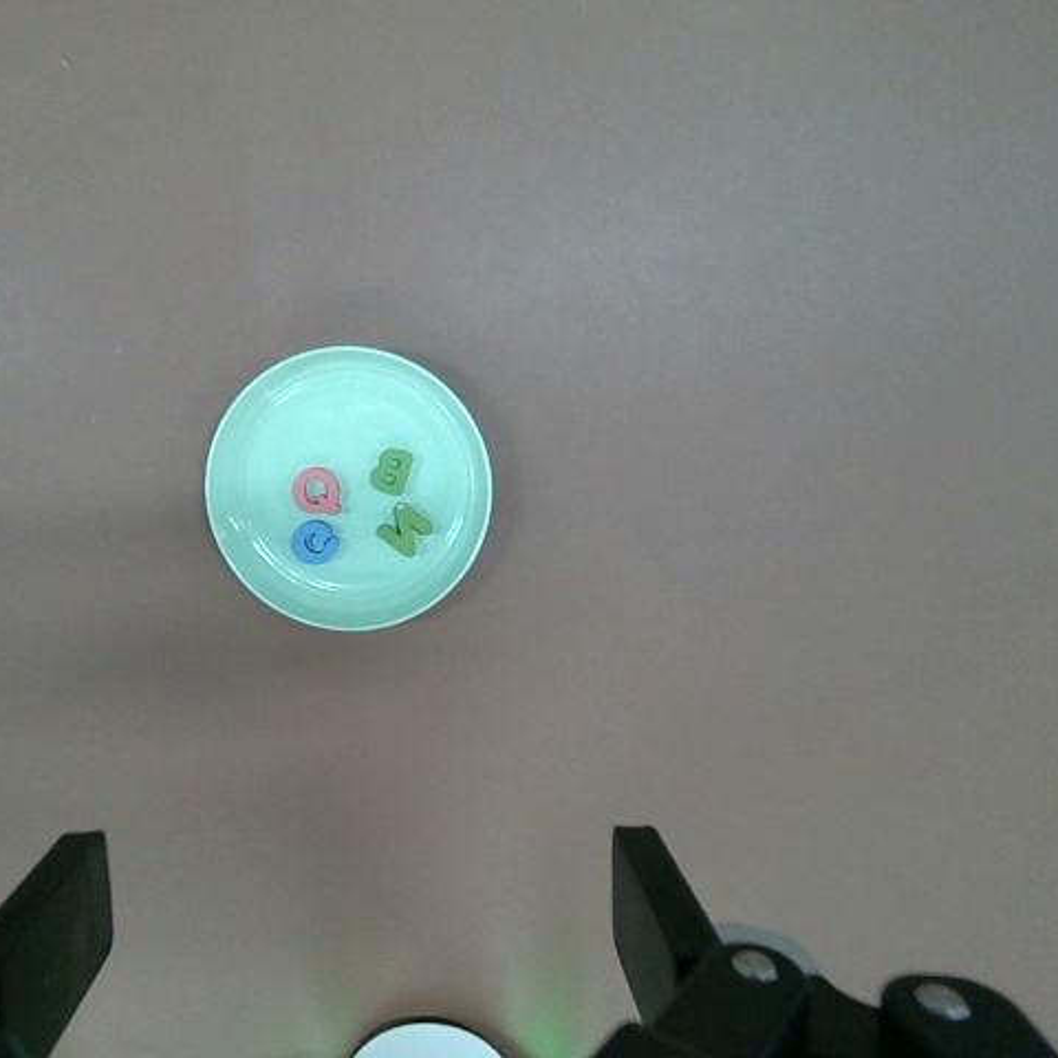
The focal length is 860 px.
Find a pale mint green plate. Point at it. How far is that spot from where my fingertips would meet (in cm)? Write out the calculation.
Where the fingertips would meet: at (361, 843), depth ≈ 16.4 cm
Pale mint green plate: at (340, 406), depth ≈ 60.1 cm
Ahead = object depth − fingertip depth = 60.1 − 16.4 = 43.7 cm
Right of the fingertips ≈ -4.3 cm
Down from the fingertips ≈ -14.8 cm
Distance = √(ahead² + right² + down²) = √(43.7² + (-4.3)² + (-14.8)²) = 46.3 cm
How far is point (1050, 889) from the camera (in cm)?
64.7
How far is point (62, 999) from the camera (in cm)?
12.9
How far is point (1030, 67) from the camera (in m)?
0.539
